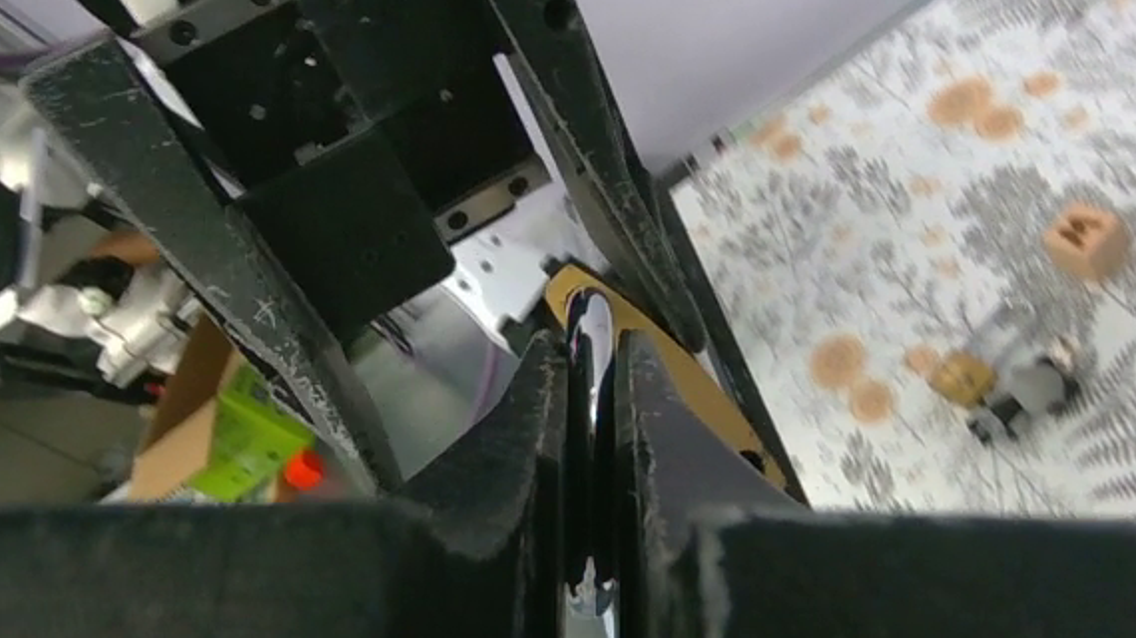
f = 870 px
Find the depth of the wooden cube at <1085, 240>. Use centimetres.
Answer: 46.6 centimetres
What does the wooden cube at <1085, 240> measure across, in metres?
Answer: 0.041 metres
